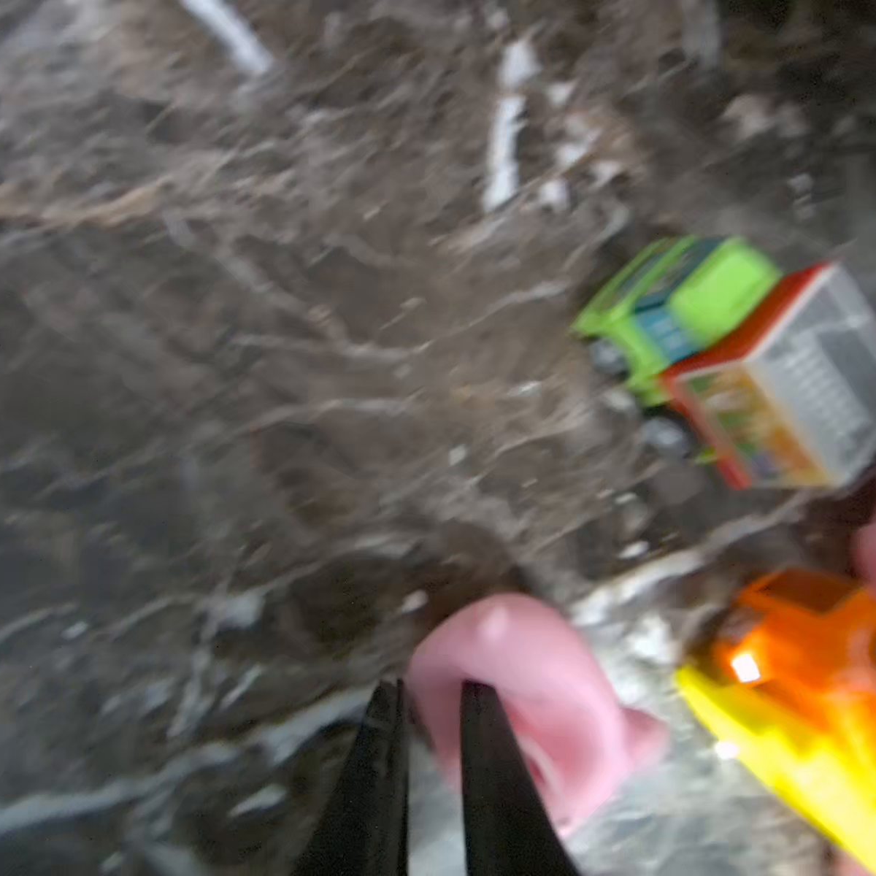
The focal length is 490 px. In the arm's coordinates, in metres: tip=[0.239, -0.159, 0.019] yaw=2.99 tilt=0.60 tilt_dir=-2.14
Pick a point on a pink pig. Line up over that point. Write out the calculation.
Pink pig: at (509, 643)
Spot straight below the gripper: (436, 703)
Gap right in the picture ~ 0.010 m
Gap up in the picture ~ 0.015 m
Picture right, in the arm's axes = (cos(yaw), sin(yaw)) = (cos(2.99), sin(2.99)) = (-0.989, 0.151)
Picture up, in the arm's axes = (-sin(yaw), cos(yaw)) = (-0.151, -0.989)
Move = gap right * picture right + gap up * picture up = 0.010 * (-0.989, 0.151) + 0.015 * (-0.151, -0.989) = (-0.012, -0.013) m
New position = tip + move = (0.239, -0.159) + (-0.012, -0.013) = (0.227, -0.172) m
Length of the move = sqrt((-0.012)**2 + (-0.013)**2) = 0.018 m
Already lined up (within 0.02 m)? 0.018 < 0.02, so yes
